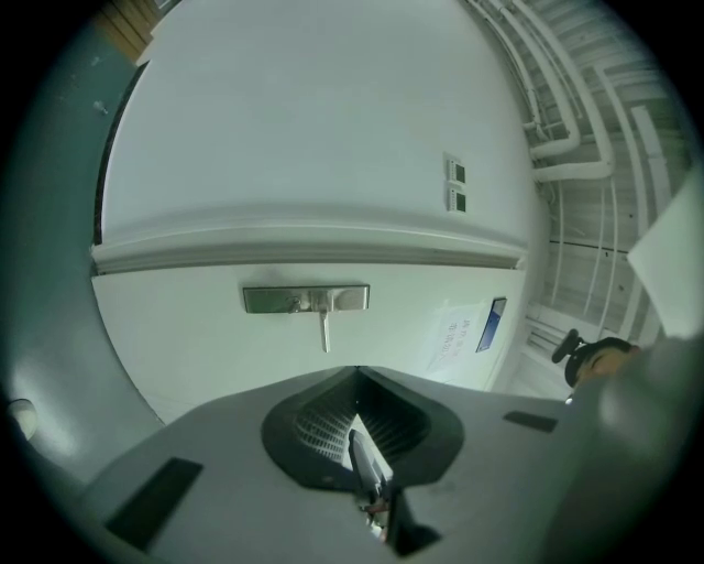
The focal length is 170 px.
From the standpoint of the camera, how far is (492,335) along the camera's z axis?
0.78 metres

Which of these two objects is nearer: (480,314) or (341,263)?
(341,263)

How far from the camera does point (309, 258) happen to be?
0.46 metres

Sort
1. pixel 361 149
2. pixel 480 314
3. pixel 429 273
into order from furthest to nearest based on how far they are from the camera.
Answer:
1. pixel 480 314
2. pixel 429 273
3. pixel 361 149

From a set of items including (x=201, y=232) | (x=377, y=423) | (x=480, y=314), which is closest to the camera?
(x=377, y=423)

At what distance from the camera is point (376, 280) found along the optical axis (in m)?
0.52

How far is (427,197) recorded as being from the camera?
523 mm

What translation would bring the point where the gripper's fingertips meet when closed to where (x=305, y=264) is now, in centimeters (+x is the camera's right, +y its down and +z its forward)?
(-14.1, -10.6, 34.0)

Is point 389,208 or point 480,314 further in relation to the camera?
point 480,314

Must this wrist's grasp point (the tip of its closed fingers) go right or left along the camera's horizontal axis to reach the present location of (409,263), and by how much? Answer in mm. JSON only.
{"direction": "right", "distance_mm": 181}

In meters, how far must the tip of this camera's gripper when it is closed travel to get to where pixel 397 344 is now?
0.55

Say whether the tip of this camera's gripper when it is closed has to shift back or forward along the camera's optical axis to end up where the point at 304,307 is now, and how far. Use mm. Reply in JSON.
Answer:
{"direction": "forward", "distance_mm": 374}

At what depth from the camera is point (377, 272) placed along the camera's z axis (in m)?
0.51

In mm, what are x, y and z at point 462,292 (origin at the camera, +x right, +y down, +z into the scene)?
(461, 36, 624)

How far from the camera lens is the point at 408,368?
0.66 metres

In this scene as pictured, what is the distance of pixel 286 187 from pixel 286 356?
0.54m

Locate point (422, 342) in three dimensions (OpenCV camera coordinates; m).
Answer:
(0.290, 0.241, 0.637)

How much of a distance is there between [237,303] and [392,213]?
0.56 metres

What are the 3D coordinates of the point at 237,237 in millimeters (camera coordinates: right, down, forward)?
(-328, -132, 405)

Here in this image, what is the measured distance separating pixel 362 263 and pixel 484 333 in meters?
0.81

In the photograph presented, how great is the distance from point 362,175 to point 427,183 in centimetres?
24.2

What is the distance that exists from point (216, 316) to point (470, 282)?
0.96 metres

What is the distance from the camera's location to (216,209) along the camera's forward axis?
38.7cm

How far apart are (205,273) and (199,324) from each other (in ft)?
0.58

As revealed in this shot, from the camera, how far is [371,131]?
1.401ft

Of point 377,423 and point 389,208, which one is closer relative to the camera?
point 377,423

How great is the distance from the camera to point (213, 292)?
0.41 m
